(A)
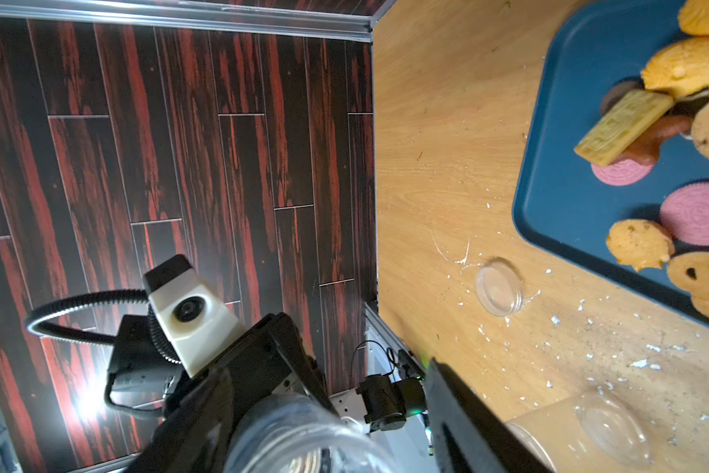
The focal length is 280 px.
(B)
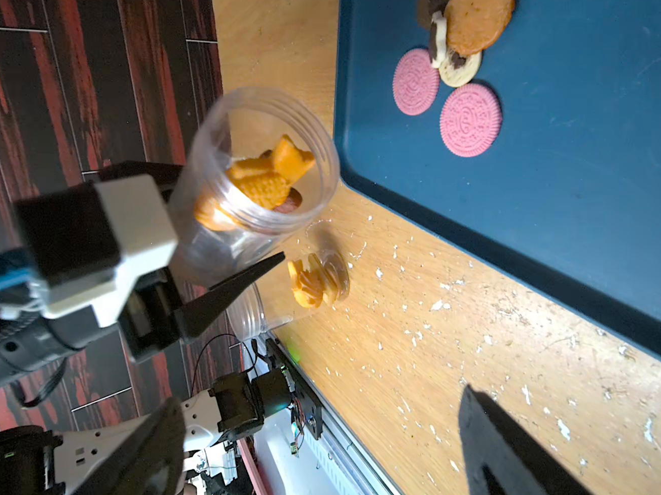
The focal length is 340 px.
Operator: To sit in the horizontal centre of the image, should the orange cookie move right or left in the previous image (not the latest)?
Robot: Left
